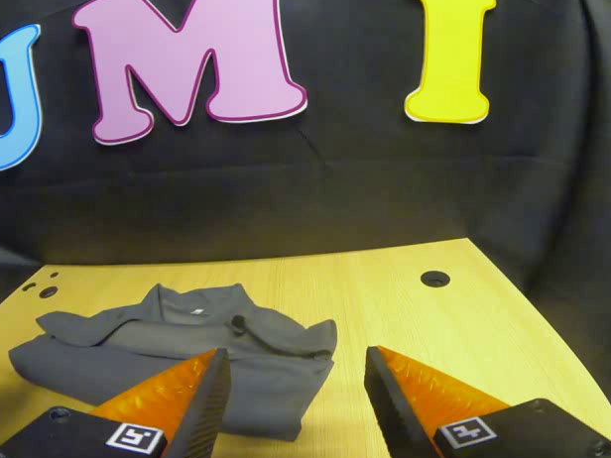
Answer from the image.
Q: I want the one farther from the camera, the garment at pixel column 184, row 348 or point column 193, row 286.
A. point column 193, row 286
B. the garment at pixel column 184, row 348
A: A. point column 193, row 286
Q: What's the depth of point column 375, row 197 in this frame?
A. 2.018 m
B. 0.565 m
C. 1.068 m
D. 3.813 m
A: B. 0.565 m
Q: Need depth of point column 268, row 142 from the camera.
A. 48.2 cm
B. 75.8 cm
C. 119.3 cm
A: A. 48.2 cm
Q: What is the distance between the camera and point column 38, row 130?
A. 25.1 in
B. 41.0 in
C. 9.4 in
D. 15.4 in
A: D. 15.4 in
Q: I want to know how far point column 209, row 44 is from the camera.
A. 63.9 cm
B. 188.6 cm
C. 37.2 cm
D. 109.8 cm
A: C. 37.2 cm
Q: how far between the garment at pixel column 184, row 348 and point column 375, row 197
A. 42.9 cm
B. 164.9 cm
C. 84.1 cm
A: A. 42.9 cm
